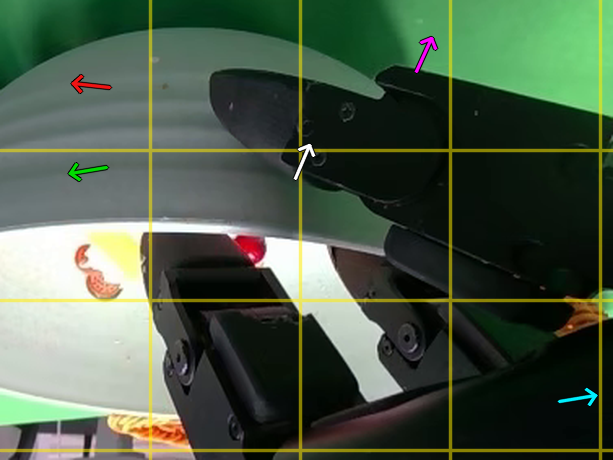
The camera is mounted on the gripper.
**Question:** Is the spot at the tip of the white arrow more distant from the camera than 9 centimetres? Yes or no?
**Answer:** yes

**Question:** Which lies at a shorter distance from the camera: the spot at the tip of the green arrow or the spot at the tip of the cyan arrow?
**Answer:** the spot at the tip of the cyan arrow

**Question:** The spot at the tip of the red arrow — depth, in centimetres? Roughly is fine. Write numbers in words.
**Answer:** sixteen centimetres

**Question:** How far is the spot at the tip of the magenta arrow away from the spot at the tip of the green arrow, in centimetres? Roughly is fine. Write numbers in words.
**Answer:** thirteen centimetres

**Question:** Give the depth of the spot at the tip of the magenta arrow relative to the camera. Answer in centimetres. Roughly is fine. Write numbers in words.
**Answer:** twenty-one centimetres

